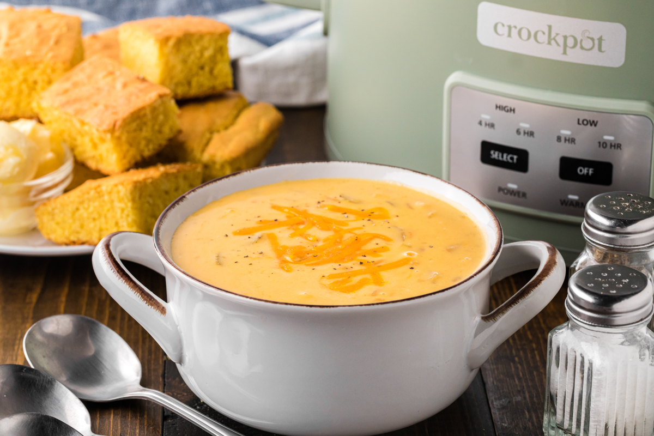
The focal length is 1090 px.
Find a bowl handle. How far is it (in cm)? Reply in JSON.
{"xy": [521, 299], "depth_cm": 37.9}
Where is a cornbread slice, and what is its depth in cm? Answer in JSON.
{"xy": [115, 204], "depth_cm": 48.9}
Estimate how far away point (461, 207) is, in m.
0.425
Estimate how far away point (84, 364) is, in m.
0.423
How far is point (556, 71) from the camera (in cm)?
42.4
